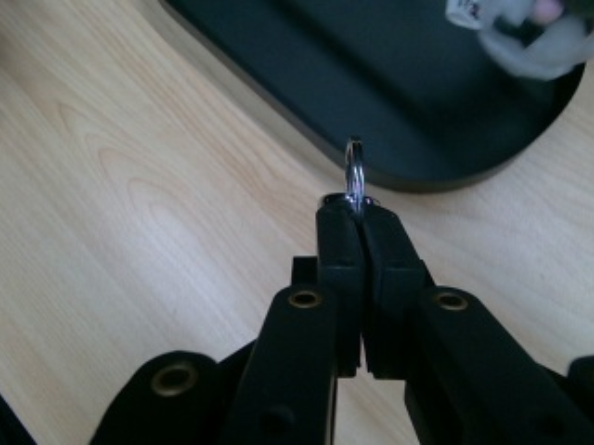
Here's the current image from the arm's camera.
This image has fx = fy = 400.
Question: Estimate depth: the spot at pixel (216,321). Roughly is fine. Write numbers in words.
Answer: Twenty-three centimetres

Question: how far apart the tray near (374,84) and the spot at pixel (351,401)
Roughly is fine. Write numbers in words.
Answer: Eighteen centimetres

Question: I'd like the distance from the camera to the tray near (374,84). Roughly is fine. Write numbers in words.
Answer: Twenty-three centimetres

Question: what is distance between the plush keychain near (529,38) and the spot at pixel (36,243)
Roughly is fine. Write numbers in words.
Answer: Twenty-nine centimetres

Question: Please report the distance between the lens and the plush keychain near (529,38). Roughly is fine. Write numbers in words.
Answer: Seventeen centimetres

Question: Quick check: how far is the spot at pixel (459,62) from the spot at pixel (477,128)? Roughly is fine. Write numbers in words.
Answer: Four centimetres

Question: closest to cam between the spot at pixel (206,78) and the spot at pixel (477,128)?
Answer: The spot at pixel (477,128)

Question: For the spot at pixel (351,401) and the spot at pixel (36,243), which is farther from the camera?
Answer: The spot at pixel (36,243)

